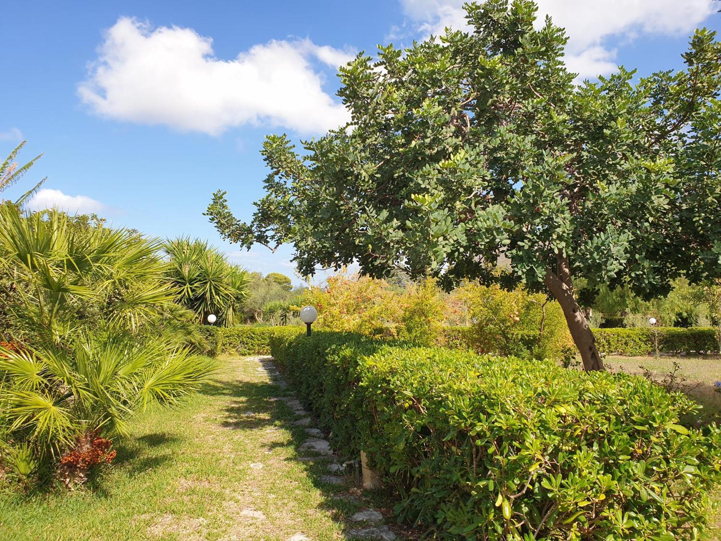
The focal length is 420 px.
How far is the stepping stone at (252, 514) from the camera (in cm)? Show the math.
Edge pixels: (240, 513), (265, 516)
True span ~ 22.9 cm
Span in pixels = sqrt((265 - 240)**2 + (516 - 513)**2) = 25 px
Distance from the camera = focal length * true span / span in pixels = 420 * 22.9 / 25 = 384.7 cm
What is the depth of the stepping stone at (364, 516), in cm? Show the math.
Edge pixels: (350, 516), (383, 517)
True span ~ 28.1 cm
Span in pixels = sqrt((383 - 350)**2 + (517 - 516)**2) = 33 px
Distance from the camera = focal length * true span / span in pixels = 420 * 28.1 / 33 = 357.6 cm
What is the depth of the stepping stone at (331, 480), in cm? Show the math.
Edge pixels: (319, 478), (344, 481)
True span ~ 27.5 cm
Span in pixels = sqrt((344 - 319)**2 + (481 - 478)**2) = 25 px
Distance from the camera = focal length * true span / span in pixels = 420 * 27.5 / 25 = 462.0 cm
